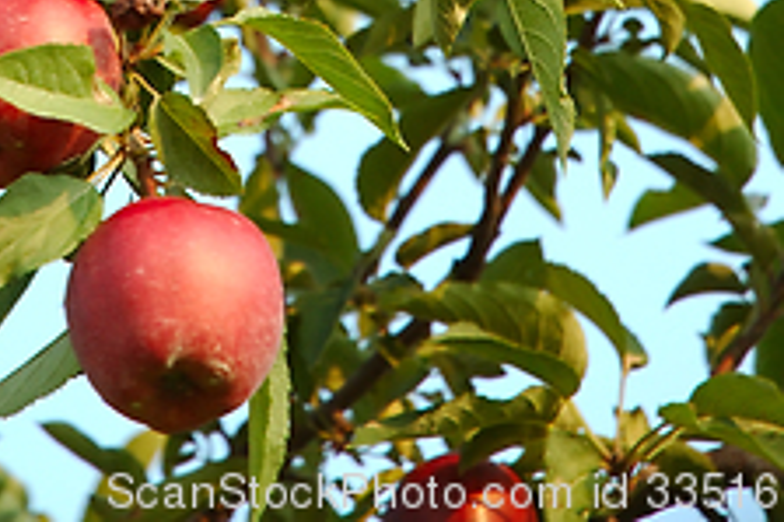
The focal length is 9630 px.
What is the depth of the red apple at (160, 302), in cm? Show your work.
Endpoints: (173, 197), (173, 435)
Real size ≈ 8.4 cm
Apparent size = 435 - 197 = 238 px
Depth = focal length * real size / apparent size = 9630 * 8.4 / 238 = 339.9 cm
